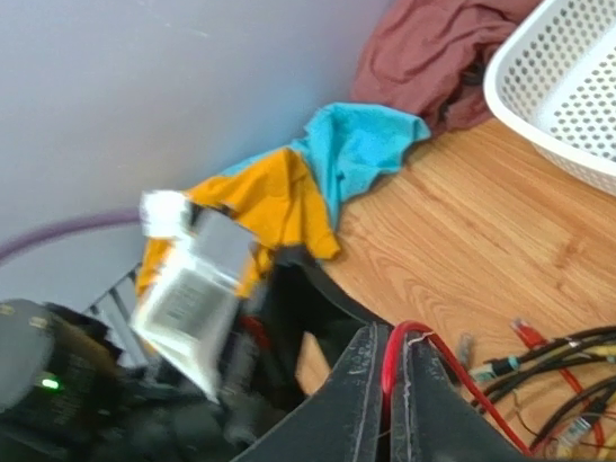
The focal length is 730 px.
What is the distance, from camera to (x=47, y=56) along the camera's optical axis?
714 millimetres

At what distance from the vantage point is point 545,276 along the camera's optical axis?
0.62 metres

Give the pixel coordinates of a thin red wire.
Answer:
[499, 418]

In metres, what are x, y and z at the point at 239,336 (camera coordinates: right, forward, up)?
(-0.029, 0.328, -0.047)

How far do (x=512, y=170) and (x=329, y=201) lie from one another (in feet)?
0.64

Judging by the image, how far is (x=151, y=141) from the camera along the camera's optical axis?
0.81m

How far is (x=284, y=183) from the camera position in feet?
2.48

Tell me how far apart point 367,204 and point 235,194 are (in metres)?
0.14

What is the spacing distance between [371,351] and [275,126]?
2.517 feet

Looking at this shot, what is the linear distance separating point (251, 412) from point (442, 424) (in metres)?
0.24

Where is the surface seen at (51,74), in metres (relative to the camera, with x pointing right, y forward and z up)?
(-0.240, 0.724, 0.147)

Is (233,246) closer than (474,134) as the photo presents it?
Yes

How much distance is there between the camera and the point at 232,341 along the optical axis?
324 millimetres

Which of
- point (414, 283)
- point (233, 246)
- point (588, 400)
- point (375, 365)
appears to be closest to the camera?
point (375, 365)

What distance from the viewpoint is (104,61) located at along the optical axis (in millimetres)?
739

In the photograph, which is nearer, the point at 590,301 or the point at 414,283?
the point at 590,301

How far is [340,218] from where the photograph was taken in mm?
777

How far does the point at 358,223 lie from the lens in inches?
29.94
